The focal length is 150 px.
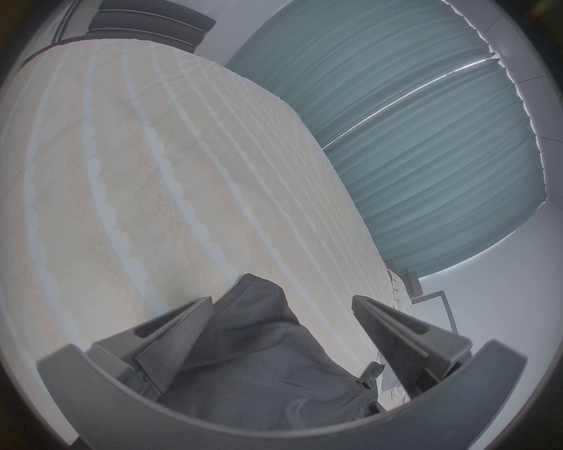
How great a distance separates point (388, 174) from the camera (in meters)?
1.11

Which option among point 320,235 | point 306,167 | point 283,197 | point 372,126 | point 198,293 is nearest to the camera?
point 198,293

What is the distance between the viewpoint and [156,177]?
132mm

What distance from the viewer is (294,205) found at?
32.6 centimetres

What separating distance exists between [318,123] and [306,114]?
0.460ft

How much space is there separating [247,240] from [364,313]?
0.516 feet

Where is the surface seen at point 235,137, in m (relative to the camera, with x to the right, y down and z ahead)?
(-0.091, -0.173, 0.269)

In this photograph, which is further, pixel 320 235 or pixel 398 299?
pixel 398 299

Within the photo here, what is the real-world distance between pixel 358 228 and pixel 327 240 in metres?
0.51

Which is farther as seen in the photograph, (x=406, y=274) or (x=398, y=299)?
(x=406, y=274)

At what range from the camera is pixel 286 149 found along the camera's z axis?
44.8 cm

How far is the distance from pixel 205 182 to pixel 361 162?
4.533 feet

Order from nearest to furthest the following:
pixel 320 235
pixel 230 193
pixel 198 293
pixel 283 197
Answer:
1. pixel 198 293
2. pixel 230 193
3. pixel 283 197
4. pixel 320 235

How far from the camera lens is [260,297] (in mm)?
158

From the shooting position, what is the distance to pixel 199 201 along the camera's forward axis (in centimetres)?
16.5

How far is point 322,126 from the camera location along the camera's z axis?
3.952ft

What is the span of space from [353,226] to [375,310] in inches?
27.59

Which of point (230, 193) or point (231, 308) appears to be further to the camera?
point (230, 193)

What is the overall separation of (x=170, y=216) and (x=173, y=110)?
18.9 centimetres

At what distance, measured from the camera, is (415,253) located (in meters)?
1.25

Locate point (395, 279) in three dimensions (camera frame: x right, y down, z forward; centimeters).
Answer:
(95.1, 45.2, 104.1)

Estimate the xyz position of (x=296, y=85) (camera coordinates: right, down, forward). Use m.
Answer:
(0.148, -1.327, 1.133)

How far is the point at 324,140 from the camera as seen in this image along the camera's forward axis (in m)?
1.25
